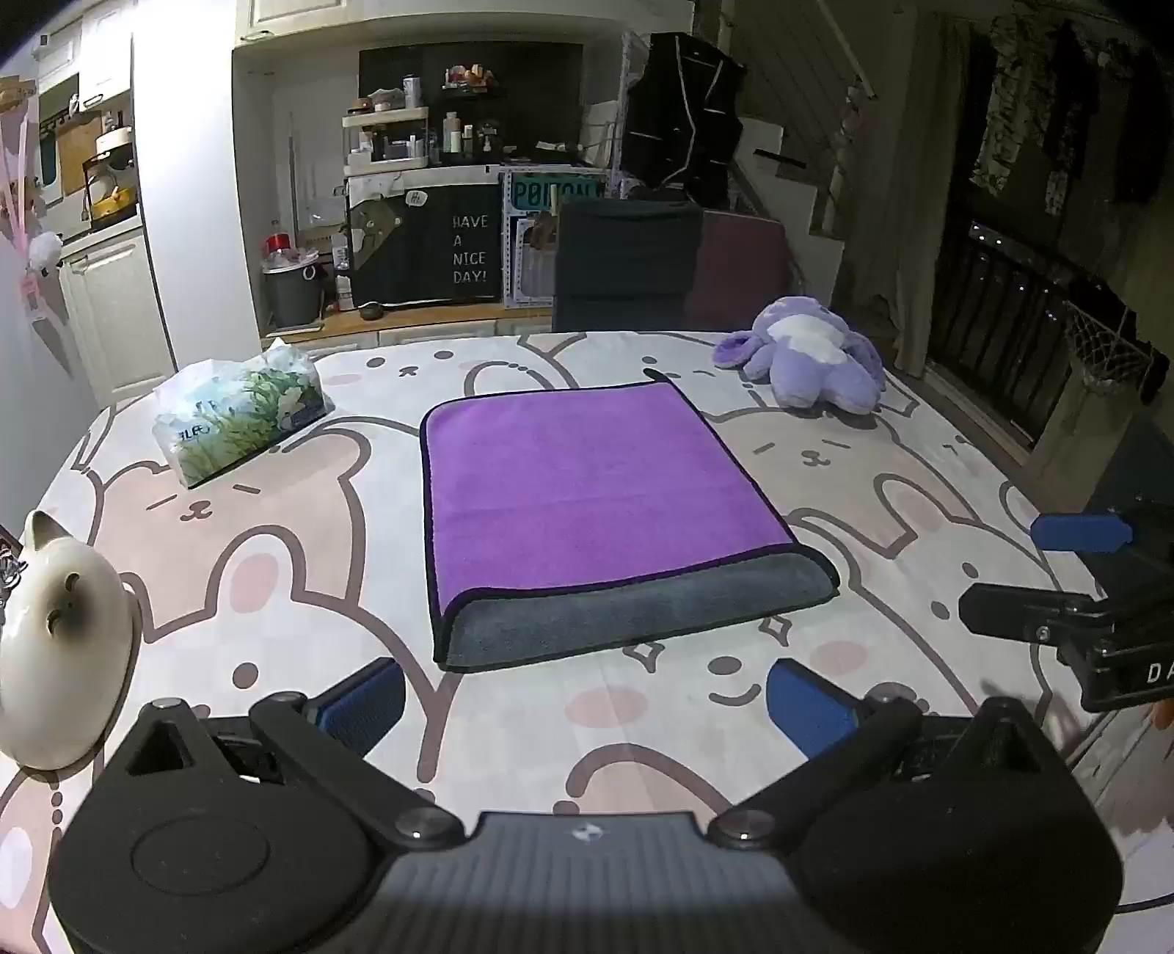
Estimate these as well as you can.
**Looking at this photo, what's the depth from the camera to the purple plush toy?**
around 610 millimeters

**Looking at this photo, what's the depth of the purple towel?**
around 447 millimeters

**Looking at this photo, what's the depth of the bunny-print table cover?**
around 373 millimeters

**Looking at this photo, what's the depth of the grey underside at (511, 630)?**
around 343 millimeters

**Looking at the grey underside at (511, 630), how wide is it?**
around 41 millimeters

